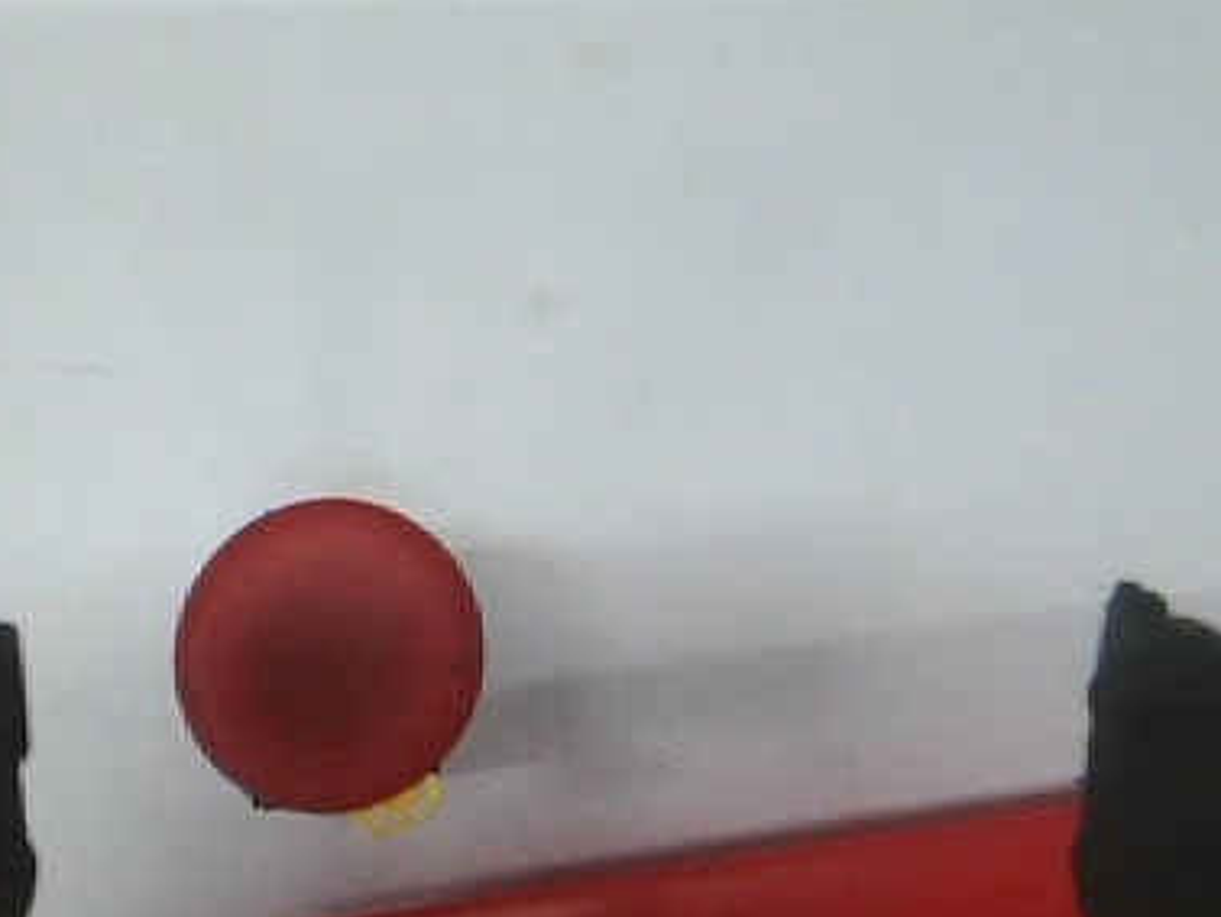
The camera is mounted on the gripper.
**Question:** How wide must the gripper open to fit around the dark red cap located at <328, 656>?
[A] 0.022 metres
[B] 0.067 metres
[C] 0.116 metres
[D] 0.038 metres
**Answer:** [D]

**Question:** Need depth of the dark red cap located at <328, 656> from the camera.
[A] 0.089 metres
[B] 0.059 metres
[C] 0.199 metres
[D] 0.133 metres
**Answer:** [C]

